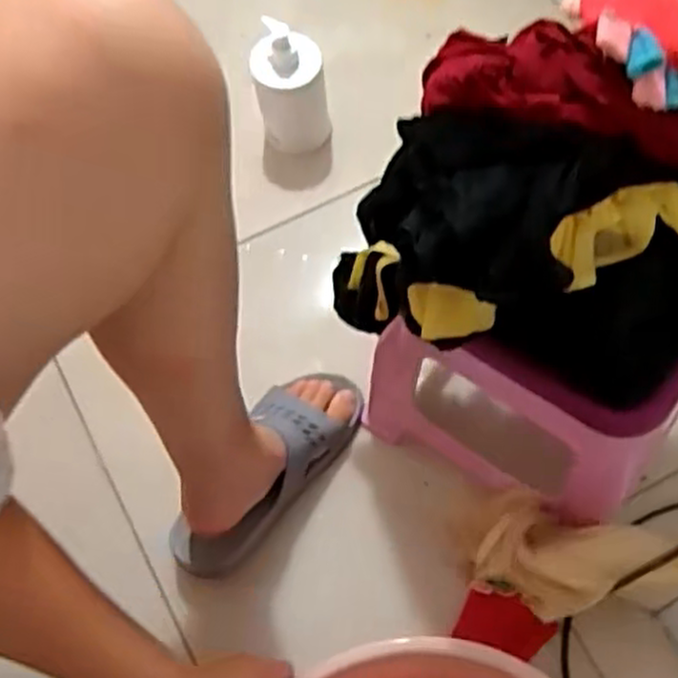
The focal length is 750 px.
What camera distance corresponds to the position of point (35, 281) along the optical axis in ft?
1.45

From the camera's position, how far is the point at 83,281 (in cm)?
45.1

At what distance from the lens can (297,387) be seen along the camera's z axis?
85.9 centimetres

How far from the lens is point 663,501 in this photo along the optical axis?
0.79 m

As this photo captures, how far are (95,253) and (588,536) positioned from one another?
1.571 feet

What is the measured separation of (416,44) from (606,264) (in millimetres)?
650

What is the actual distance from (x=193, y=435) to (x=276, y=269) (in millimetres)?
431

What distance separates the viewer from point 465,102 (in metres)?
0.46

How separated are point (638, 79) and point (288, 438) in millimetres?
469

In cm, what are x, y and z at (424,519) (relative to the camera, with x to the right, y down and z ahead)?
(10.5, 22.0, 87.0)

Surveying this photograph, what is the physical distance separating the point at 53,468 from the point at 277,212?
0.41 metres

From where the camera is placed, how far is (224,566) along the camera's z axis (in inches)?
29.14

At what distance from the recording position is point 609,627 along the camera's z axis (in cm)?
74.9

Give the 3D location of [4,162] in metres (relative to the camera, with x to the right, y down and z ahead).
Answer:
(-0.165, -0.083, 0.417)

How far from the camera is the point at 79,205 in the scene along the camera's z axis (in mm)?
430

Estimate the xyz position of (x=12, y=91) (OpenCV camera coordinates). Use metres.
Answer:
(-0.156, -0.115, 0.410)

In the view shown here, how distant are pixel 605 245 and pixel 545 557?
29.2 centimetres

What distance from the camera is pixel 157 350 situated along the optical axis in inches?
20.49
